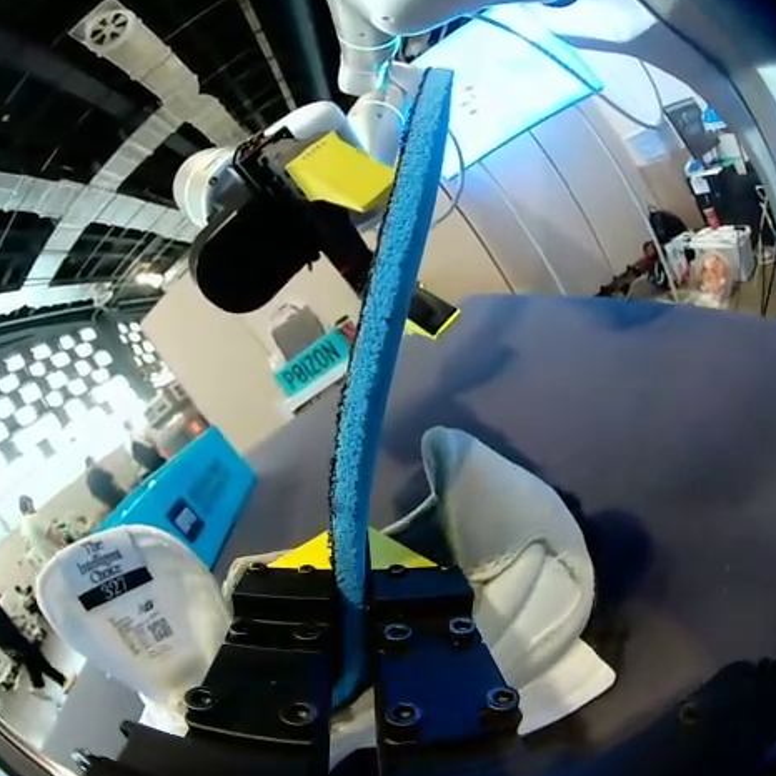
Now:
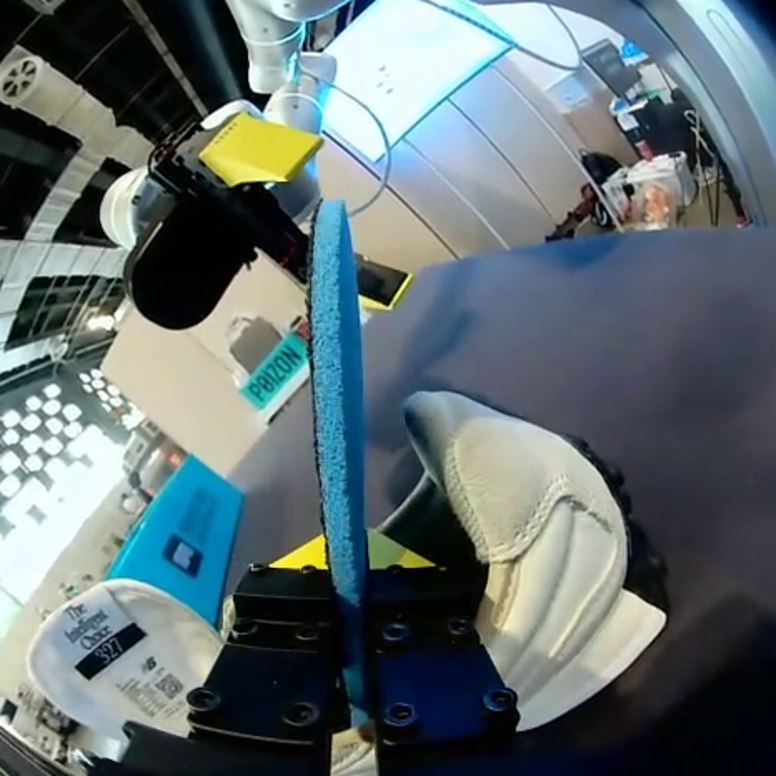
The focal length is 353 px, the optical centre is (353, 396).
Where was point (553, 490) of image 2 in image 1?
[532, 532]
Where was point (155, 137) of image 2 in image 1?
[236, 111]
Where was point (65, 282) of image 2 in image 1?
[122, 233]
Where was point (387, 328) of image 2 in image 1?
[428, 353]
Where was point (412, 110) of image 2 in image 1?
[492, 135]
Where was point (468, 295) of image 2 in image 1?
[513, 332]
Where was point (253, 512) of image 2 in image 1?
[262, 494]
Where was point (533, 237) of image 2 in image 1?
[589, 285]
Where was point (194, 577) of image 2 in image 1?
[191, 541]
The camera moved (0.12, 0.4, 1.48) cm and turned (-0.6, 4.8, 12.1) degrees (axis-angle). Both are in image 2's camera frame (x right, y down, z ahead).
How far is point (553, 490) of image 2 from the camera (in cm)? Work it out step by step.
Match in image 1: (532, 532)
Lens distortion: too large to triangulate
Estimated depth ≈ 7.0 cm
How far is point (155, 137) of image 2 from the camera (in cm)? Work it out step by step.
Match in image 1: (236, 111)
Lens distortion: too large to triangulate
Estimated depth ≈ 366.3 cm
